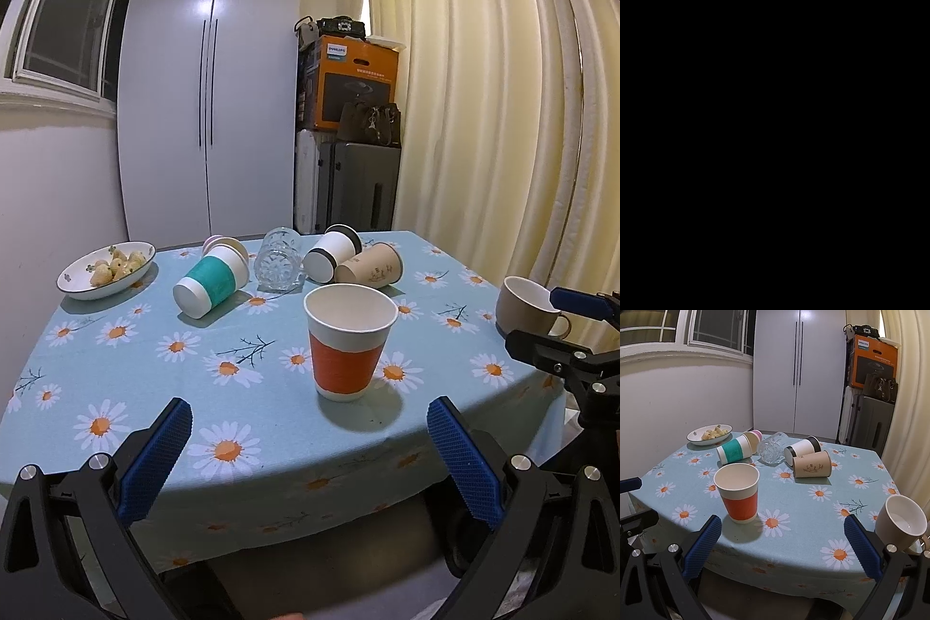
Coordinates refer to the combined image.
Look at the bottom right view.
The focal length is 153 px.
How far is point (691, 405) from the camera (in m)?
0.800
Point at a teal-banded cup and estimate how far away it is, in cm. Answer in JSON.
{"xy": [734, 452], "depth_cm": 40.8}
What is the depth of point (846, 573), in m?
0.185
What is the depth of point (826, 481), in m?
0.378
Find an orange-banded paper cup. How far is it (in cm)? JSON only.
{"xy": [739, 494], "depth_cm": 21.1}
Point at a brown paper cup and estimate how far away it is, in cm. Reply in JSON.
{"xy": [812, 464], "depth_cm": 35.3}
